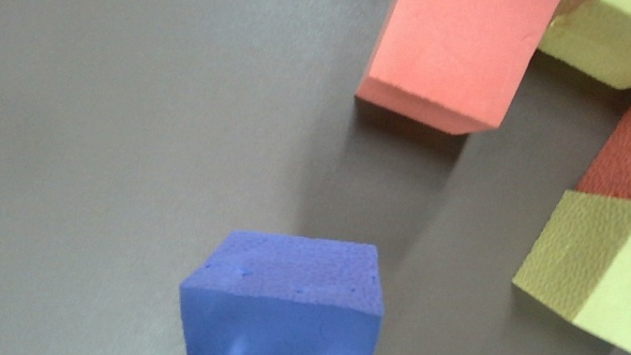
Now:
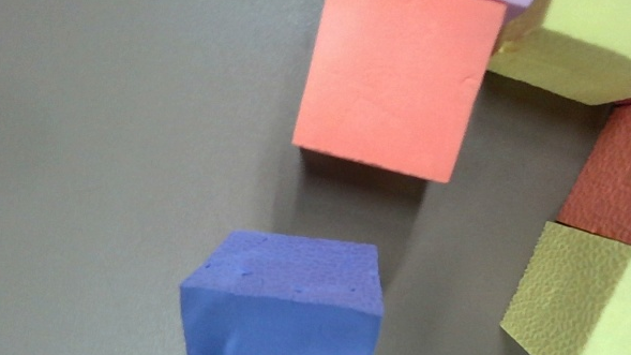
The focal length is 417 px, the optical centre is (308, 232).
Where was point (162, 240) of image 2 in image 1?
[215, 167]
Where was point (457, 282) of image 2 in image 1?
[480, 237]
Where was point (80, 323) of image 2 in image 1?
[126, 238]
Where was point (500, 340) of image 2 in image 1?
[511, 295]
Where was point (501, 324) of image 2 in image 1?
[514, 280]
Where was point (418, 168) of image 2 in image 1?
[475, 111]
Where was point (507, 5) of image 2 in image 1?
out of view
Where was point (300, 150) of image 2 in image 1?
[355, 98]
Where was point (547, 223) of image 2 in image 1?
[566, 192]
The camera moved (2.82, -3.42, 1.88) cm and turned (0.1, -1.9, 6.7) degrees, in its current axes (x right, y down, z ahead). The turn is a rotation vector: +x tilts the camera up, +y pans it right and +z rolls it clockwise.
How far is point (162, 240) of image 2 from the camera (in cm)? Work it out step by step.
Match in image 1: (215, 167)
Lens distortion: small
With the camera's turn undone = (215, 167) rotated by (-0.1, 1.9, -6.7) degrees = (223, 179)
Parallax in x = 223 - 162 = 61 px
Pixels from centre = 223 - 308 = -85 px
Depth = (focal length × move right - pixels from centre × move ahead) / parallax = (417 × 2.82 - (-85) × 1.88) / 61 = (1175.94 - (-159.8)) / 61 = 1335.74 / 61 = 21.9 cm
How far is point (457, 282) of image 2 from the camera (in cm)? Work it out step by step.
Match in image 1: (480, 237)
Lens distortion: small
With the camera's turn undone = (480, 237) rotated by (-0.1, 1.9, -6.7) degrees = (496, 217)
Parallax in y = 217 - 282 = -65 px
Pixels from centre = 217 - 232 = -15 px
Depth = (focal length × move down - pixels from centre × move ahead) / parallax = (417 × (-3.42) - (-15) × 1.88) / (-65) = (-1426.14 - (-28.2)) / (-65) = -1397.94 / (-65) = 21.5 cm
